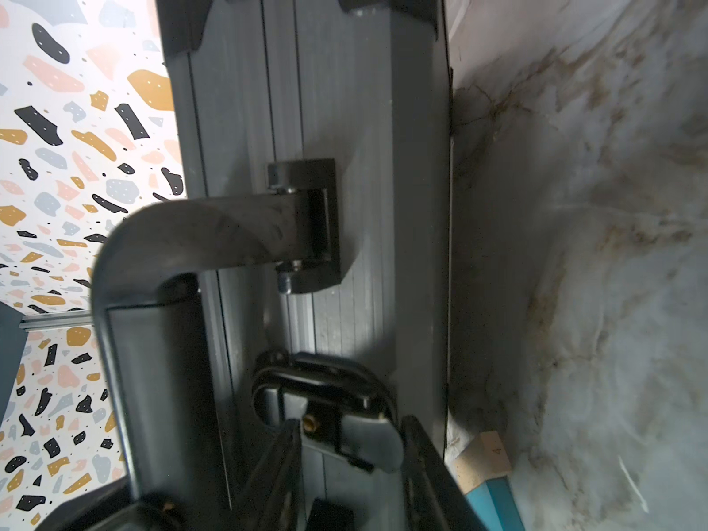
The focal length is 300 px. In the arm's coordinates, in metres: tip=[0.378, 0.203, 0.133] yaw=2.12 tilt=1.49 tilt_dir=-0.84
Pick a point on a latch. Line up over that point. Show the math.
Latch: pixel (345, 413)
Spot straight below the gripper: (352, 433)
Offset right in the image ≈ -0.004 m
Offset up in the image ≈ 0.005 m
Image right, in the arm's axes = (cos(yaw), sin(yaw)) = (cos(2.12), sin(2.12)) = (-0.522, 0.853)
Image up, in the arm's axes = (-sin(yaw), cos(yaw)) = (-0.853, -0.522)
Move = offset right × image right + offset up × image up = -0.004 × (-0.522, 0.853) + 0.005 × (-0.853, -0.522) = (-0.002, -0.006) m
Target = tip + move = (0.378, 0.203) + (-0.002, -0.006) = (0.376, 0.197) m
Distance to move = √((-0.002)² + (-0.006)²) = 0.006 m
Lined up before moving (within 0.02 m)? 0.006 < 0.02, so yes
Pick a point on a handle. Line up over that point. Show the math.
Handle: pixel (162, 257)
Spot straight below the gripper: (352, 433)
Offset right in the image ≈ -0.020 m
Offset up in the image ≈ 0.054 m
Image right, in the arm's axes = (cos(yaw), sin(yaw)) = (cos(2.12), sin(2.12)) = (-0.522, 0.853)
Image up, in the arm's axes = (-sin(yaw), cos(yaw)) = (-0.853, -0.522)
Move = offset right × image right + offset up × image up = -0.020 × (-0.522, 0.853) + 0.054 × (-0.853, -0.522) = (-0.036, -0.045) m
Target = tip + move = (0.378, 0.203) + (-0.036, -0.045) = (0.342, 0.158) m
Distance to move = √((-0.036)² + (-0.045)²) = 0.058 m
Lined up before moving (within 0.02 m)? 0.058 ≥ 0.02, so no
